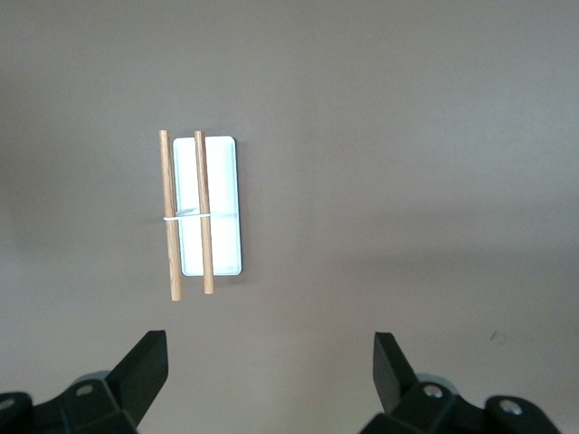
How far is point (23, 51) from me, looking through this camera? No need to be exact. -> Approx. 23 inches
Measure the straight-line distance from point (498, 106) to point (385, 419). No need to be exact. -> Approx. 25 inches
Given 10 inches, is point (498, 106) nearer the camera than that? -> No
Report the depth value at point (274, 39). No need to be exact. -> Approx. 23 inches
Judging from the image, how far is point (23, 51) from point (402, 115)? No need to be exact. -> Approx. 26 inches
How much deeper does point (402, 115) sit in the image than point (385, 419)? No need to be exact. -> Approx. 19 inches
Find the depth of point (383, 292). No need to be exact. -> Approx. 24 inches
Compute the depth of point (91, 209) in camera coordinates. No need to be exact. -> Approx. 24 inches
